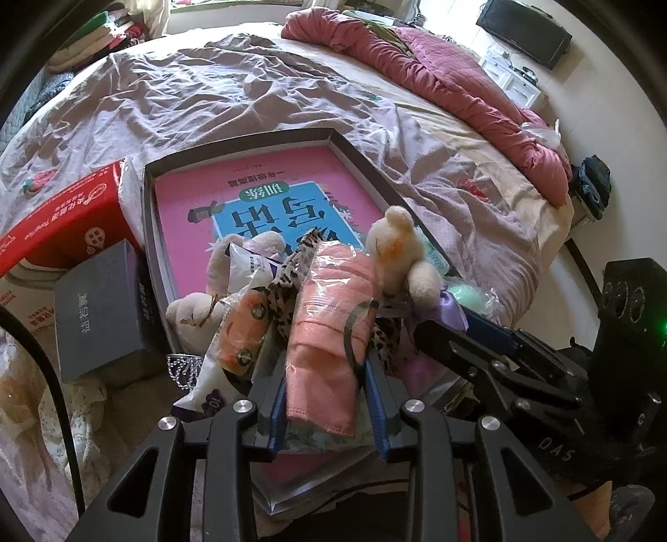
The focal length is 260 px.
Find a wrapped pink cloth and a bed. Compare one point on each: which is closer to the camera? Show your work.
Wrapped pink cloth: at (329, 325), depth ≈ 10.6 cm
Bed: at (208, 96), depth ≈ 30.5 cm
Comparison: 10.6 < 30.5
Closer to the camera: wrapped pink cloth
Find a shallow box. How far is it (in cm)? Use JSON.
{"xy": [358, 154], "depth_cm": 25.4}
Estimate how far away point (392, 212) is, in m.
0.138
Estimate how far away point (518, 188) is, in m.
0.424
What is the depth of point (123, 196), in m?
0.115
